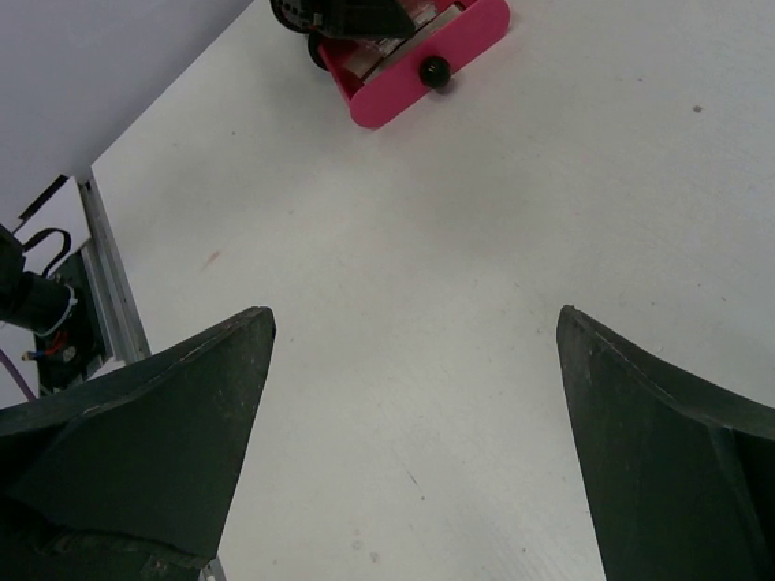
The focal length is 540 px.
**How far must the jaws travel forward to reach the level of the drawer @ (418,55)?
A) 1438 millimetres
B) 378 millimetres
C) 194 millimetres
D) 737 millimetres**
B) 378 millimetres

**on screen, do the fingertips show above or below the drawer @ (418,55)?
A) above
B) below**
B) below

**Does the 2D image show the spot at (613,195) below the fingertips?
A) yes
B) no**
B) no

